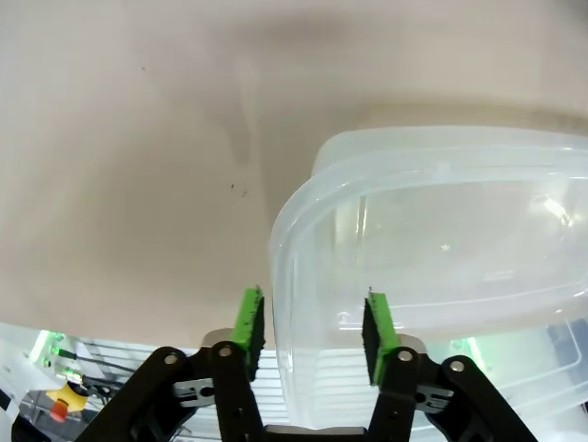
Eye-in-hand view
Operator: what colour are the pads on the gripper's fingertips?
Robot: bright green
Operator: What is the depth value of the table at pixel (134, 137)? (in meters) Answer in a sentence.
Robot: It's about 0.184 meters away.
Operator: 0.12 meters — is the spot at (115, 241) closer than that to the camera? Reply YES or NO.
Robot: NO
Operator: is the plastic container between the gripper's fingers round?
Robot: no, it's rectangular with rounded corners
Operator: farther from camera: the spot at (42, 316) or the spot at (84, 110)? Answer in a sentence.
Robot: The spot at (42, 316) is more distant.
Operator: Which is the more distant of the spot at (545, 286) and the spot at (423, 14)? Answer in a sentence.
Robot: The spot at (545, 286) is further.
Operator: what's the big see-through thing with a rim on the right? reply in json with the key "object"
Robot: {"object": "clear plastic container"}
